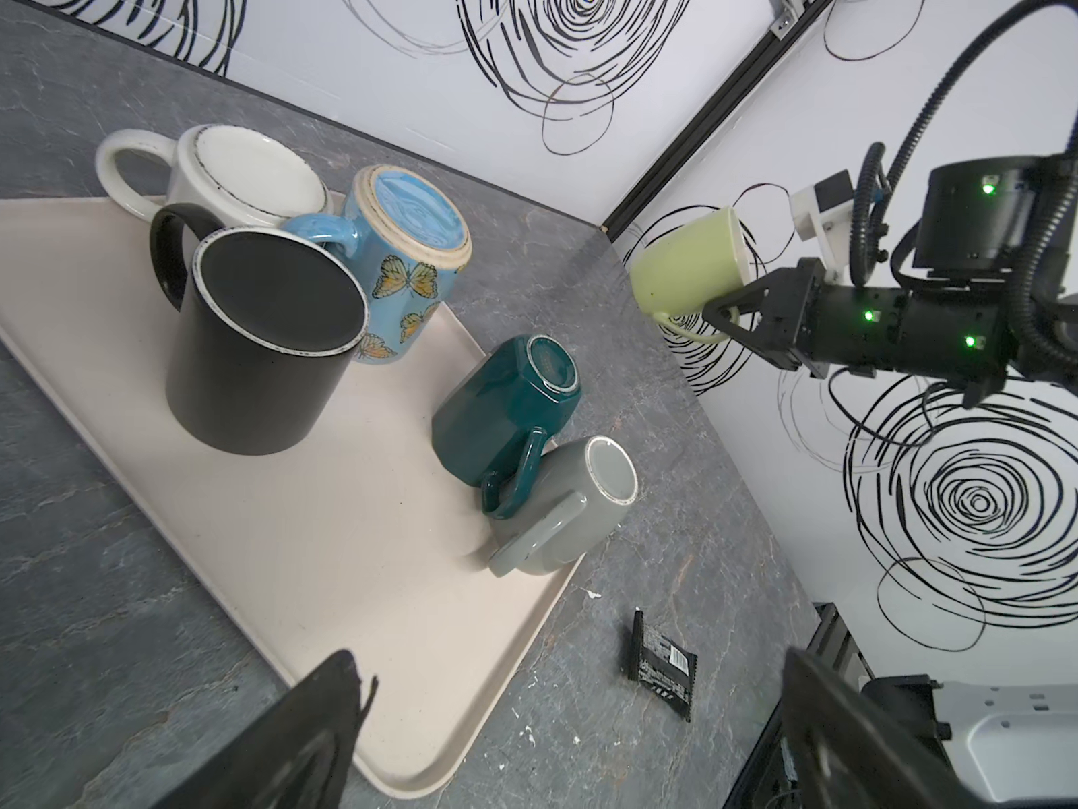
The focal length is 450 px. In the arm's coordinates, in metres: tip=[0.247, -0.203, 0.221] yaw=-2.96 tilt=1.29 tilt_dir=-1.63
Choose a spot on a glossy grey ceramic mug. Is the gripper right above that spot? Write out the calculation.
Glossy grey ceramic mug: pixel (575, 507)
Where the gripper would land: (287, 777)
Error right in the picture ≈ 0.106 m
Error up in the picture ≈ 0.137 m
Picture right, in the arm's axes = (cos(yaw), sin(yaw)) = (cos(-2.96), sin(-2.96)) = (-0.984, -0.181)
Picture up, in the arm's axes = (-sin(yaw), cos(yaw)) = (0.181, -0.984)
Move = error right · picture right + error up · picture up = 0.106 · (-0.984, -0.181) + 0.137 · (0.181, -0.984) = (-0.080, -0.154) m
New position = tip + move = (0.247, -0.203) + (-0.080, -0.154) = (0.167, -0.357) m
Length of the move = √((-0.080)² + (-0.154)²) = 0.174 m
Lined up (within 0.02 m)? 0.174 ≥ 0.02, so no
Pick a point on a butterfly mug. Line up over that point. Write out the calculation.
Butterfly mug: pixel (400, 234)
Where the gripper would land: (287, 777)
Error right in the picture ≈ -0.060 m, after correcting for the viewing angle (in raw pixels, the point is right of the landing spot)
Error up in the picture ≈ 0.244 m
Picture right, in the arm's axes = (cos(yaw), sin(yaw)) = (cos(-2.96), sin(-2.96)) = (-0.984, -0.181)
Picture up, in the arm's axes = (-sin(yaw), cos(yaw)) = (0.181, -0.984)
Move = error right · picture right + error up · picture up = -0.060 · (-0.984, -0.181) + 0.244 · (0.181, -0.984) = (0.103, -0.229) m
New position = tip + move = (0.247, -0.203) + (0.103, -0.229) = (0.350, -0.432) m
Length of the move = √(0.103² + (-0.229)²) = 0.251 m
Lined up before moving (within 0.02 m)? 0.251 ≥ 0.02, so no
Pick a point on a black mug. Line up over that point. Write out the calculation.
Black mug: pixel (270, 301)
Where the gripper would land: (287, 777)
Error right in the picture ≈ -0.098 m
Error up in the picture ≈ 0.164 m
Picture right, in the arm's axes = (cos(yaw), sin(yaw)) = (cos(-2.96), sin(-2.96)) = (-0.984, -0.181)
Picture up, in the arm's axes = (-sin(yaw), cos(yaw)) = (0.181, -0.984)
Move = error right · picture right + error up · picture up = -0.098 · (-0.984, -0.181) + 0.164 · (0.181, -0.984) = (0.126, -0.144) m
New position = tip + move = (0.247, -0.203) + (0.126, -0.144) = (0.373, -0.347) m
Length of the move = √(0.126² + (-0.144)²) = 0.191 m
Lined up before moving (within 0.02 m)? 0.191 ≥ 0.02, so no
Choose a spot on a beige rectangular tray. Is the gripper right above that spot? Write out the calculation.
Beige rectangular tray: pixel (333, 537)
Where the gripper would land: (287, 777)
Error right in the picture ≈ -0.017 m, after correcting for the viewing angle (in raw pixels, the point is right of the landing spot)
Error up in the picture ≈ 0.111 m
Picture right, in the arm's axes = (cos(yaw), sin(yaw)) = (cos(-2.96), sin(-2.96)) = (-0.984, -0.181)
Picture up, in the arm's axes = (-sin(yaw), cos(yaw)) = (0.181, -0.984)
Move = error right · picture right + error up · picture up = -0.017 · (-0.984, -0.181) + 0.111 · (0.181, -0.984) = (0.037, -0.106) m
New position = tip + move = (0.247, -0.203) + (0.037, -0.106) = (0.284, -0.309) m
Length of the move = √(0.037² + (-0.106)²) = 0.112 m
Lined up (within 0.02 m)? 0.112 ≥ 0.02, so no
